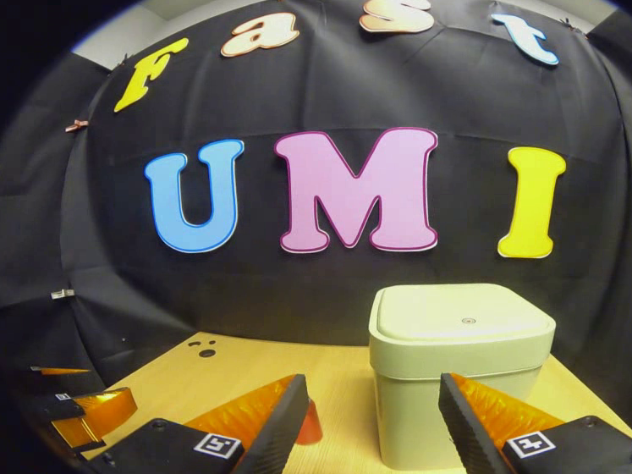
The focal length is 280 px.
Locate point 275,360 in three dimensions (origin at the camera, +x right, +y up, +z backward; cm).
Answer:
(-12.1, -36.0, -64.8)

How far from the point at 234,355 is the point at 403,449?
1.870 ft

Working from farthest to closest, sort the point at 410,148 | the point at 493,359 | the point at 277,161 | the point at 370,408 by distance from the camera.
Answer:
the point at 277,161
the point at 410,148
the point at 370,408
the point at 493,359

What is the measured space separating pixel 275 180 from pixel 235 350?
0.542 metres

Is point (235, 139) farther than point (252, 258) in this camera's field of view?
No

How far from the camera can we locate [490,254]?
0.514 meters

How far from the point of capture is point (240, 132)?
576 millimetres

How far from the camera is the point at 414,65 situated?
46.4cm

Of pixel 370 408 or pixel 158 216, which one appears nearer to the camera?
pixel 370 408

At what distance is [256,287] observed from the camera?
2.223 ft

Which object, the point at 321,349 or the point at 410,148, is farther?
the point at 321,349

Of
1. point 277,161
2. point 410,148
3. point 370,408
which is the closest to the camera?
point 370,408

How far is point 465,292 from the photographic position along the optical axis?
1.051 feet

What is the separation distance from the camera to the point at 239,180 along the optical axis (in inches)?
23.75

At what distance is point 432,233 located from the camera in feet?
1.762

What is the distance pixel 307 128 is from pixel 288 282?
1.320 feet

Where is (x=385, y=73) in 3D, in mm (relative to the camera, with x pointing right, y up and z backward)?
(125, 416, -486)

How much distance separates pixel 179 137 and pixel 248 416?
0.704 metres

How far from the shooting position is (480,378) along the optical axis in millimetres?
188

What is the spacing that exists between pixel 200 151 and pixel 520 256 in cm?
81.2

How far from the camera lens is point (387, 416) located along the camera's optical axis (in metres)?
0.234

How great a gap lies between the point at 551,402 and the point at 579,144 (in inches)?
26.61

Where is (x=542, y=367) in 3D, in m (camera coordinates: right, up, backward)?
(0.503, -0.333, -0.388)
